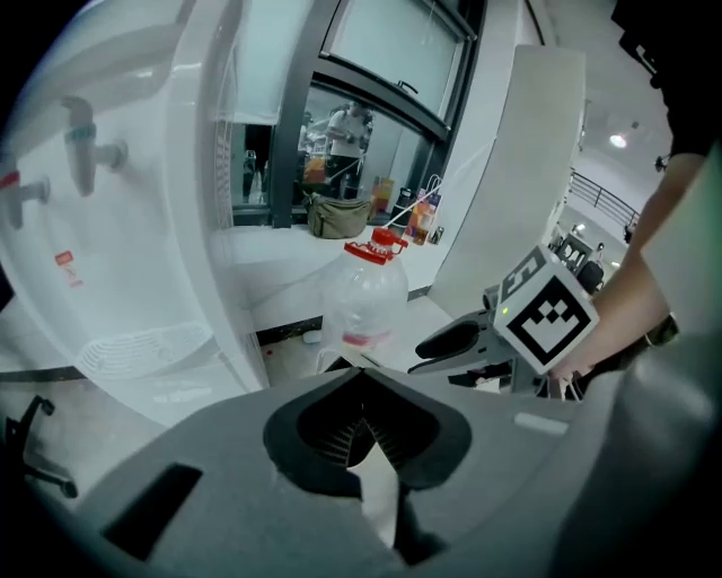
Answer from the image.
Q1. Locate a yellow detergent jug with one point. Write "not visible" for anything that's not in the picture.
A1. not visible

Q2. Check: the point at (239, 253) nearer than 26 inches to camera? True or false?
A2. True.

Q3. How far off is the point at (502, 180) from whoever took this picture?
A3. 25.8 inches.

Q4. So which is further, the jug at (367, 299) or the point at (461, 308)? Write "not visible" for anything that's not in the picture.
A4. The point at (461, 308).

